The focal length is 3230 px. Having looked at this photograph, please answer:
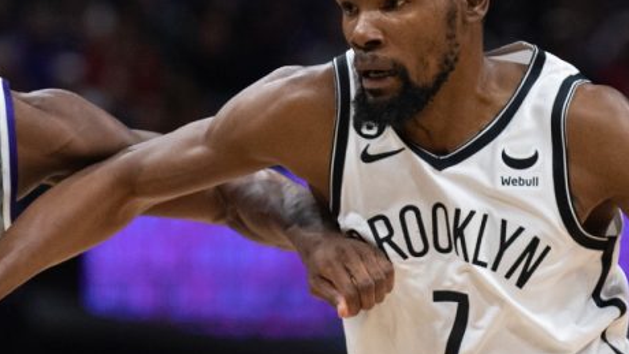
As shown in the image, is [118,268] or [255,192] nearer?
[255,192]

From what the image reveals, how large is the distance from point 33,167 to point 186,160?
54cm

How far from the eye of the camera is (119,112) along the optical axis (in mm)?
19150

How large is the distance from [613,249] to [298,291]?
9.58 metres

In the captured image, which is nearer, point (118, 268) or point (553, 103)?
point (553, 103)

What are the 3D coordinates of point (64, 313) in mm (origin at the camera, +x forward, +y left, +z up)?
(17570, 1356, -743)

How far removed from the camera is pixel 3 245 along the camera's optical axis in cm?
859

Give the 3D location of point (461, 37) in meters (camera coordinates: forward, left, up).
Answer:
(8.70, -0.40, 0.38)

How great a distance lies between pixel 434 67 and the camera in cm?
857

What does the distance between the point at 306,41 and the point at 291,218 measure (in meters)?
12.6

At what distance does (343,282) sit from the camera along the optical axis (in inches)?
330

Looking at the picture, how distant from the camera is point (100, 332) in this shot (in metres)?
17.6

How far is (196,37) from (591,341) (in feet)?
42.2

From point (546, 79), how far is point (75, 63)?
11487 mm

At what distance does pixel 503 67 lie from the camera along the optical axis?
29.3ft

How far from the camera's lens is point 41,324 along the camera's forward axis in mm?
17337

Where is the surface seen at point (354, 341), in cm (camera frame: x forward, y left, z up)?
(893, -11, -45)

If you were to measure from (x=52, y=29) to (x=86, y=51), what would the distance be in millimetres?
448

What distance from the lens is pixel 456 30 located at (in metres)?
8.64

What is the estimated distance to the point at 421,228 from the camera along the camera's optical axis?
28.3ft
